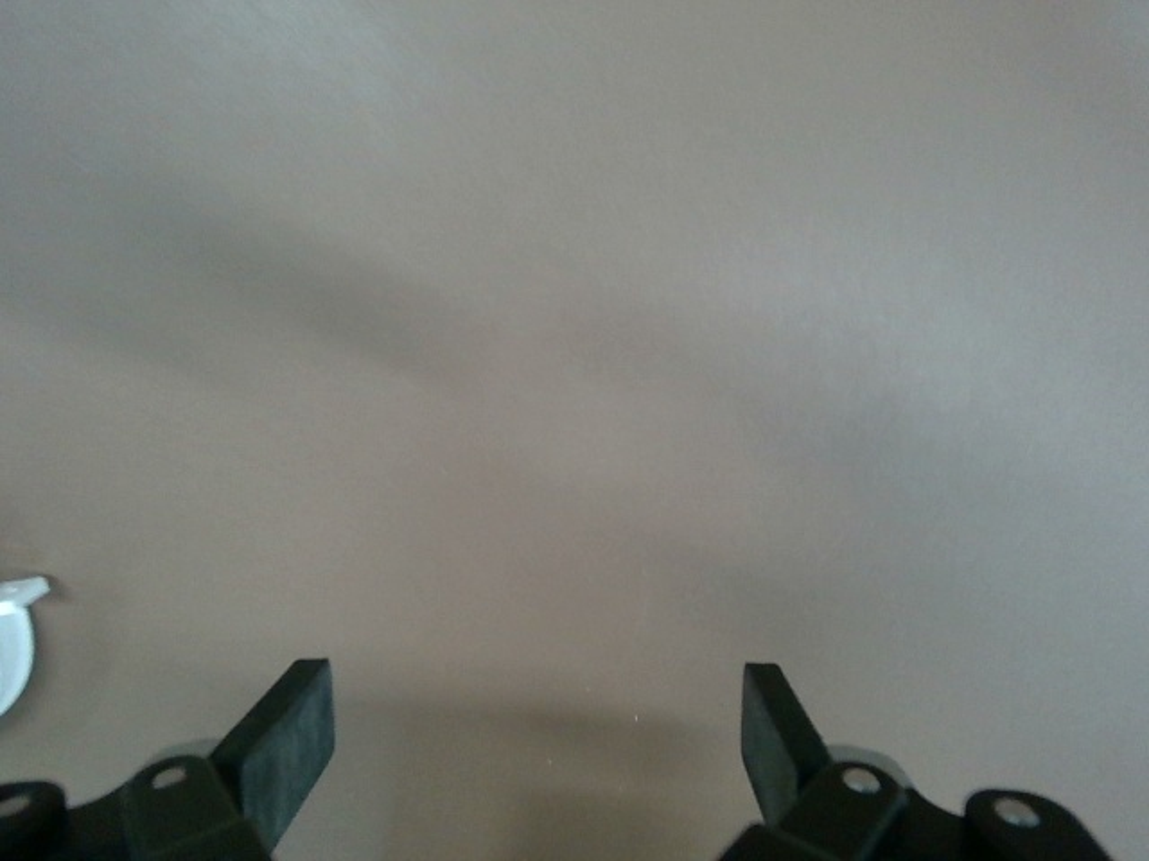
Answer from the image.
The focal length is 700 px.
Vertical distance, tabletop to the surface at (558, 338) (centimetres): 0.0
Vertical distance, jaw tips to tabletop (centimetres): 19.2
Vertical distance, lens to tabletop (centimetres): 32.7
